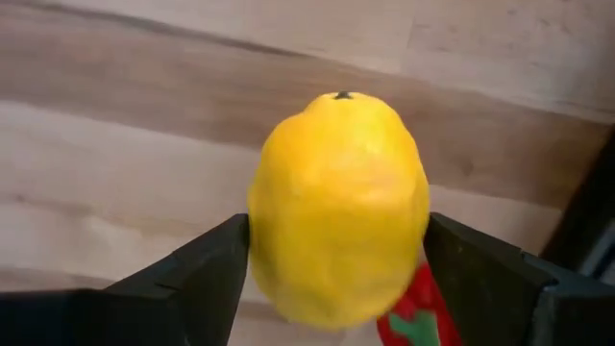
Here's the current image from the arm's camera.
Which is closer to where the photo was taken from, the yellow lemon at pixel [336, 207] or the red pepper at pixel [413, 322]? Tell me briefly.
Should be the yellow lemon.

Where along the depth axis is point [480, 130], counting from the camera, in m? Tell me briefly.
Roughly 0.141 metres.

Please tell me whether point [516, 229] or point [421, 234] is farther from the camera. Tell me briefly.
Looks like point [516, 229].

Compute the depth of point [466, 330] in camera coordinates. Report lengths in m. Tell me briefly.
Maybe 0.082 metres.

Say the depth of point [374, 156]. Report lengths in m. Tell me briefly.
Roughly 0.088 metres.

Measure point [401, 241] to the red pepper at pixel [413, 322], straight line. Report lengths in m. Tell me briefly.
Around 0.074 metres.

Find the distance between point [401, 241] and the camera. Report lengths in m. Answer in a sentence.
Its depth is about 0.092 metres.

